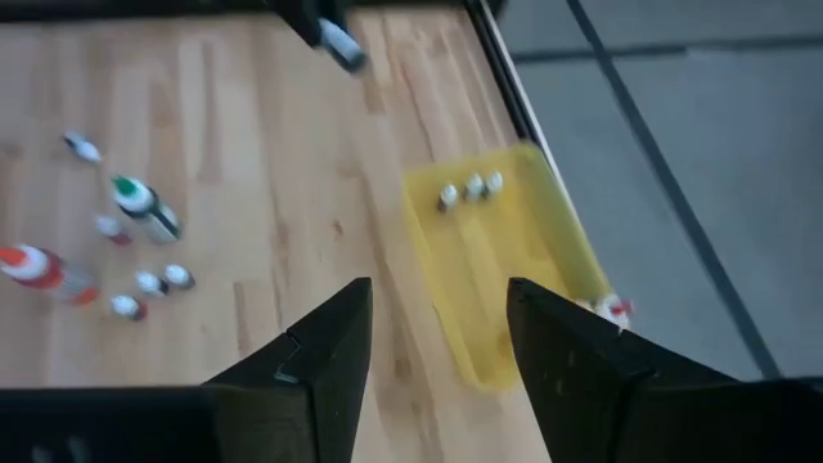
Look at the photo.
the translucent yellow tray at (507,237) distance from fingertips = 44.8 centimeters
